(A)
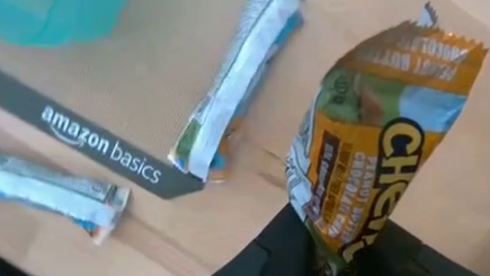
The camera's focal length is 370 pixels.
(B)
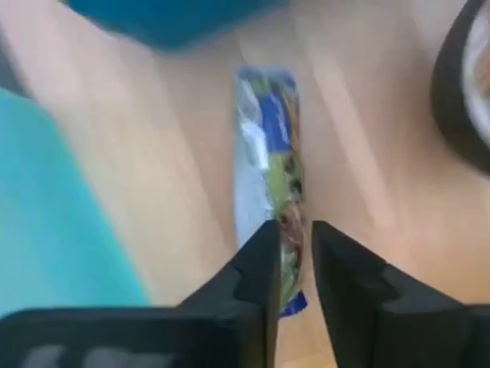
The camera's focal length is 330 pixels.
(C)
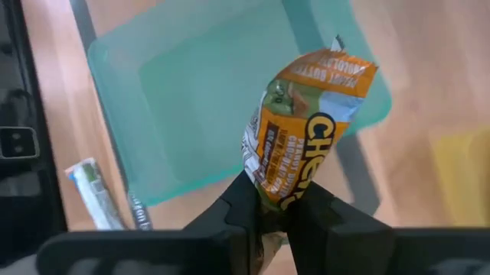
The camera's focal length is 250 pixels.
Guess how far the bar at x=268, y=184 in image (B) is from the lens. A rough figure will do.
15 cm
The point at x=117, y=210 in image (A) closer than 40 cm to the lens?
yes
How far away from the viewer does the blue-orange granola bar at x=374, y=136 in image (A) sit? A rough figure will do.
6 cm
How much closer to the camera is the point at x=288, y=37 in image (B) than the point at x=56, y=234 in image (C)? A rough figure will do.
17 cm
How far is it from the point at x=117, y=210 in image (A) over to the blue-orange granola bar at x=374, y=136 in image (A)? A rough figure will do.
23 cm
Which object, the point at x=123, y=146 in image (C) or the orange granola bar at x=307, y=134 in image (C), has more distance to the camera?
the point at x=123, y=146 in image (C)
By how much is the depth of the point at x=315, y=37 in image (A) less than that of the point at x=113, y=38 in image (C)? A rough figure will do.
4 cm
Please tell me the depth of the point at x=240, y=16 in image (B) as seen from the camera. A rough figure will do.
18 cm
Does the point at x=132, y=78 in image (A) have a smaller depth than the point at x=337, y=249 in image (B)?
no
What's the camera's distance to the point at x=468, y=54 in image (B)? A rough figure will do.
12 cm
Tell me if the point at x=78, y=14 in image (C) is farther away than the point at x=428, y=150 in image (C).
yes
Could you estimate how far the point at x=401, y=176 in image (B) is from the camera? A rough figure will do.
18 cm
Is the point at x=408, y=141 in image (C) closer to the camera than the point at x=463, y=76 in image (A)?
no
